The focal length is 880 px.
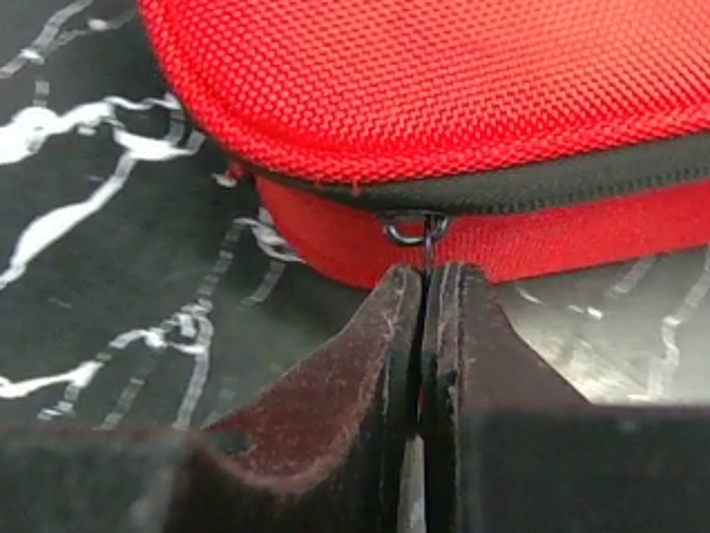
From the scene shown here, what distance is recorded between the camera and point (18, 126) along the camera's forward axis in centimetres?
25.1

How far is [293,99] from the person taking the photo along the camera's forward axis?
13.7 centimetres

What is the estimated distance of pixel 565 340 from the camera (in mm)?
231

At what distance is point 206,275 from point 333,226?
7.4 centimetres

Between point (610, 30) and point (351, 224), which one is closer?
point (610, 30)

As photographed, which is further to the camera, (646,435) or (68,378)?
(68,378)

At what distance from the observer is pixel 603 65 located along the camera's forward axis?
0.136m

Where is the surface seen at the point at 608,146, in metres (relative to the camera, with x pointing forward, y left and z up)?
(0.136, -0.041, 0.019)

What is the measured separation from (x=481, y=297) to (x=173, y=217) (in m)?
0.139

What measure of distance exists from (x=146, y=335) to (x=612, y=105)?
5.70 inches

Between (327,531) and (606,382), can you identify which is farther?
(606,382)

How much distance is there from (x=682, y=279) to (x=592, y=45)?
11.5 centimetres

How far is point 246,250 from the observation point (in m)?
0.240

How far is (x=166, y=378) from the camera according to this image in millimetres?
235

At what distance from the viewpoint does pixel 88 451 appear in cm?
3.5

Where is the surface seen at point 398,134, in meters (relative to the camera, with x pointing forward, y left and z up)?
(0.135, -0.007, 0.020)

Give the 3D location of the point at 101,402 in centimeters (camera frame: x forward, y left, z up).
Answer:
(23.4, 6.2, -3.3)

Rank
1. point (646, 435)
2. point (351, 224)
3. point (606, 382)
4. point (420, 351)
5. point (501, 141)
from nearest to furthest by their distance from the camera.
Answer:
1. point (646, 435)
2. point (420, 351)
3. point (501, 141)
4. point (351, 224)
5. point (606, 382)

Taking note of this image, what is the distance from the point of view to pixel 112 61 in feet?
0.831

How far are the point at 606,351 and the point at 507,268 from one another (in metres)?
0.048

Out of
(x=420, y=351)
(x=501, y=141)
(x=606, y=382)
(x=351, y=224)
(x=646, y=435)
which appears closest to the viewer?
(x=646, y=435)

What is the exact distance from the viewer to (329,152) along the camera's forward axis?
0.136 metres

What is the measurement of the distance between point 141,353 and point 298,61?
0.394 ft
